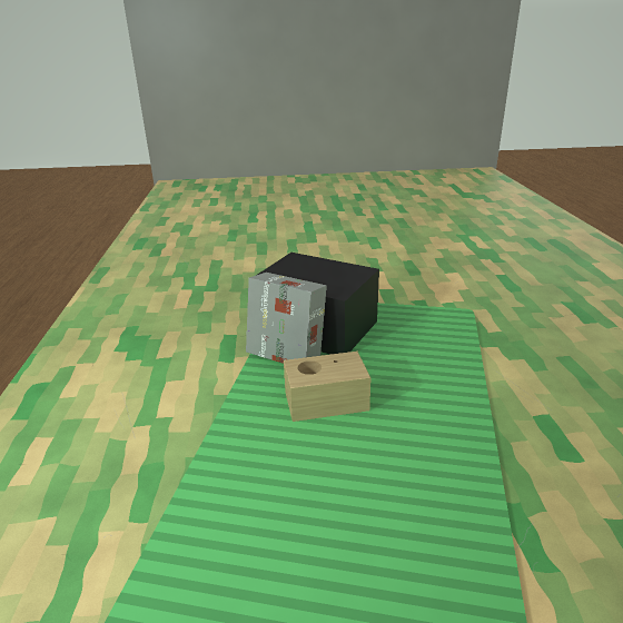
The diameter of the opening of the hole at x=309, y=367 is 0.022 meters.
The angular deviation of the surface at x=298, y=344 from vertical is 11°.
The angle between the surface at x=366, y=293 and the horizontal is 90°.
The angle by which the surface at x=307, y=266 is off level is 0°.
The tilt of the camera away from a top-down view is 62°.
